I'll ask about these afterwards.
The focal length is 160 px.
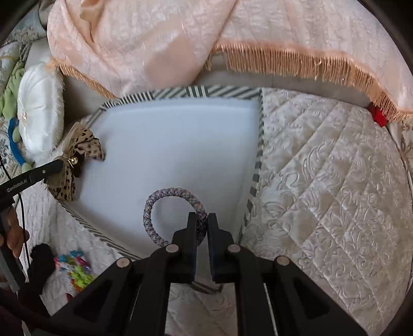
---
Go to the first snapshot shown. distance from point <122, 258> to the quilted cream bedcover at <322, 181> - 19.0 centimetres.
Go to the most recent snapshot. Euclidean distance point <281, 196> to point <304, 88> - 22.6 centimetres.
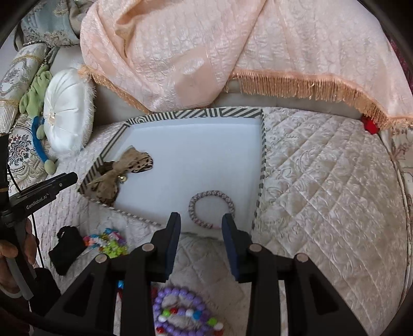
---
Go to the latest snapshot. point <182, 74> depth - 29.6 centimetres.
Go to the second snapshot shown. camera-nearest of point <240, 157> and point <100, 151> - Point <240, 157>.
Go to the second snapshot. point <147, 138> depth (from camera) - 34.4 centimetres.
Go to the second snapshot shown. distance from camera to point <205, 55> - 25.0 centimetres.
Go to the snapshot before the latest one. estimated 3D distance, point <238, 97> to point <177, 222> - 17.7 centimetres.
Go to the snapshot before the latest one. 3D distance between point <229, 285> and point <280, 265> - 7.3 centimetres.
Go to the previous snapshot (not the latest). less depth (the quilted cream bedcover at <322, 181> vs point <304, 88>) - The quilted cream bedcover at <322, 181>.
